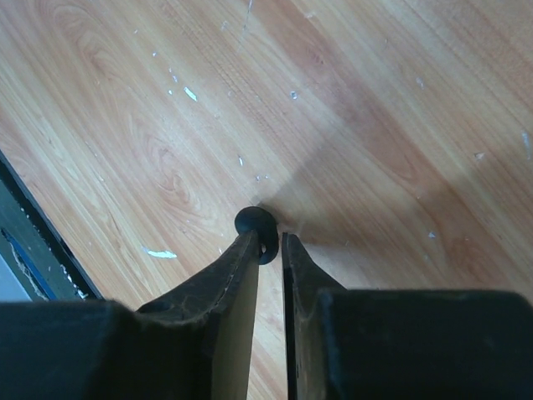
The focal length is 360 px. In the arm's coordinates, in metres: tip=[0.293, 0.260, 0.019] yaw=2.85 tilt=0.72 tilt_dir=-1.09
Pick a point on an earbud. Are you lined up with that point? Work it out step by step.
Earbud: at (255, 231)
Spot straight below the gripper: (275, 235)
Error right in the picture ≈ -0.007 m
Error up in the picture ≈ 0.003 m
Picture right, in the arm's axes = (cos(yaw), sin(yaw)) = (cos(2.85), sin(2.85)) = (-0.958, 0.287)
Picture up, in the arm's axes = (-sin(yaw), cos(yaw)) = (-0.287, -0.958)
Move = error right * picture right + error up * picture up = -0.007 * (-0.958, 0.287) + 0.003 * (-0.287, -0.958) = (0.006, -0.005) m
New position = tip + move = (0.293, 0.260) + (0.006, -0.005) = (0.299, 0.255) m
Distance to move = sqrt(0.006^2 + (-0.005)^2) = 0.008 m
Lined up (within 0.02 m)? 0.008 < 0.02, so yes
